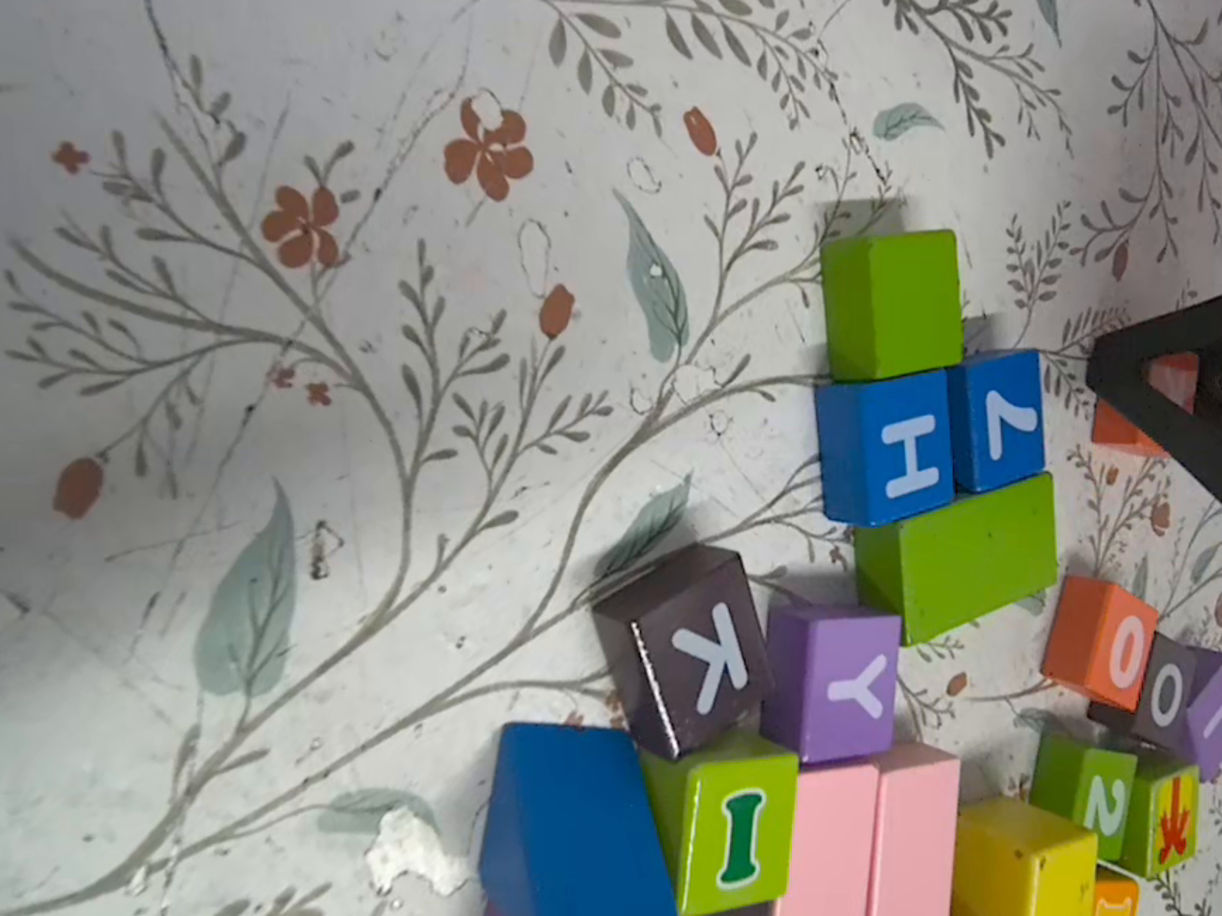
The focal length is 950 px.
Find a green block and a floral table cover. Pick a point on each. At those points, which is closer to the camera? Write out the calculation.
Green block: at (970, 555), depth ≈ 24.0 cm
Floral table cover: at (152, 127), depth ≈ 14.6 cm
Compare the depths: 14.6 < 24.0
Answer: floral table cover
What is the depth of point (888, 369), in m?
0.220
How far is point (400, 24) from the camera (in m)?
0.166
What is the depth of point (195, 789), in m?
0.154
